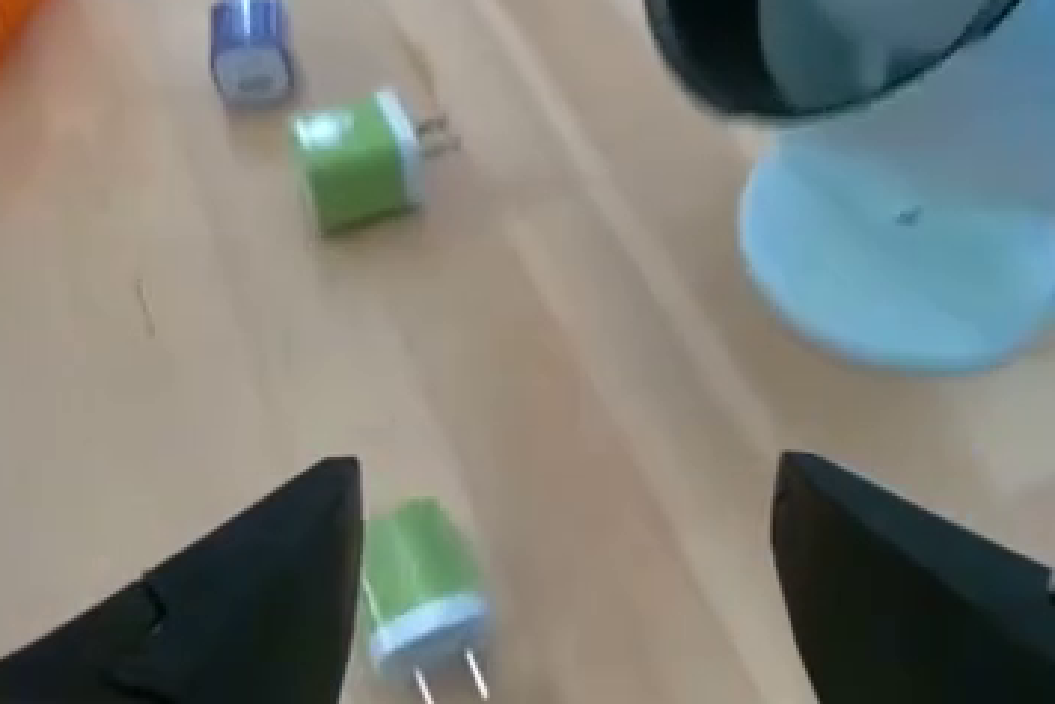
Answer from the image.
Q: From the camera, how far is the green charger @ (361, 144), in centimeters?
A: 31.3cm or so.
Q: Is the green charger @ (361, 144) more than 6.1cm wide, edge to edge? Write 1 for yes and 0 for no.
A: 0
